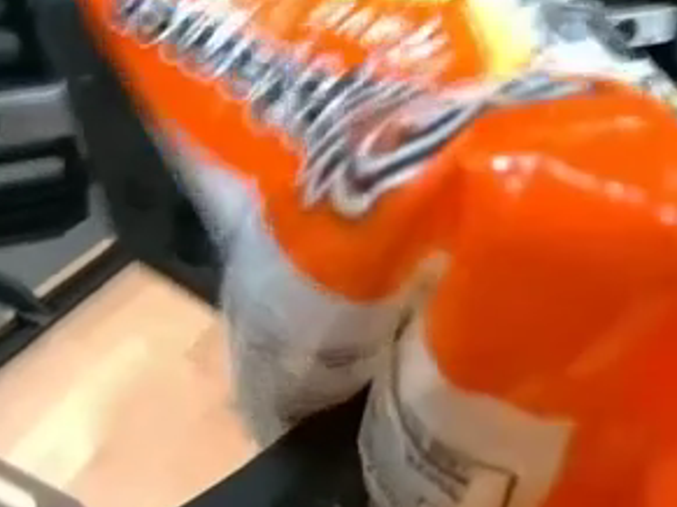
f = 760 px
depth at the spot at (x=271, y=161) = 83 mm
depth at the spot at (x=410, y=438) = 67 mm
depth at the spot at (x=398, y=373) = 67 mm
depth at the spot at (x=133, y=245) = 166 mm
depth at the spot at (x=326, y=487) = 67 mm
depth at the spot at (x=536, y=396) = 59 mm
